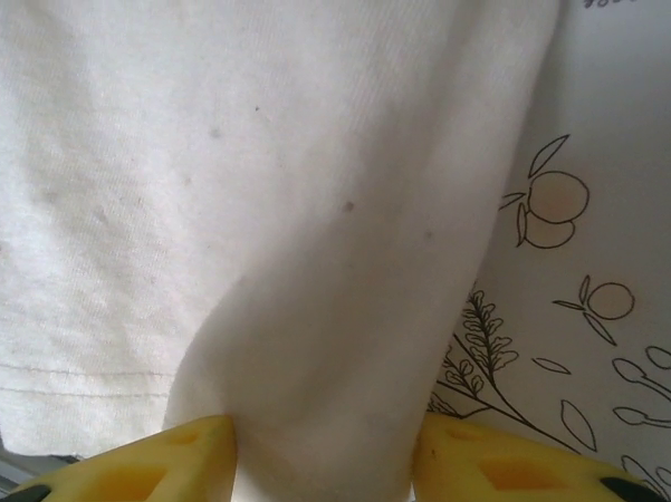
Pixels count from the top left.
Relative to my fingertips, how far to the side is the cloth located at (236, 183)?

1.8 cm left

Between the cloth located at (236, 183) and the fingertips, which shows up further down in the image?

the fingertips

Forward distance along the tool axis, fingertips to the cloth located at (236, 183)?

1.9 cm

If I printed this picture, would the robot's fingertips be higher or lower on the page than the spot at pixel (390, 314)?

lower

